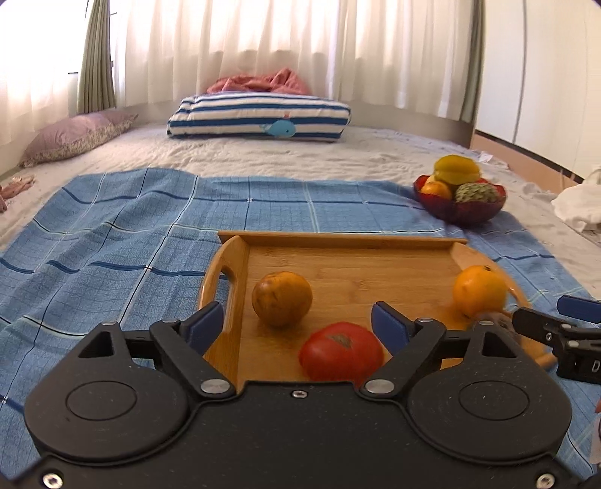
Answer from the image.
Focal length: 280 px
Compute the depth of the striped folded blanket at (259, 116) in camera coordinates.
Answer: About 968 millimetres.
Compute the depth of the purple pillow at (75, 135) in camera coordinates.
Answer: About 846 millimetres.
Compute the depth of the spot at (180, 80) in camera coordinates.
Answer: About 1292 millimetres.
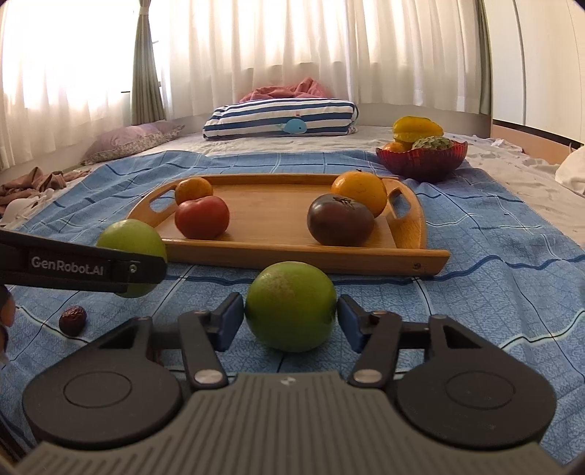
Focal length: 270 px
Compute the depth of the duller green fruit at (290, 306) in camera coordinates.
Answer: About 122 millimetres.
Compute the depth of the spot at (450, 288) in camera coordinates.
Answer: About 209 millimetres.
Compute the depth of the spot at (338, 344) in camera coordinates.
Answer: About 165 millimetres.
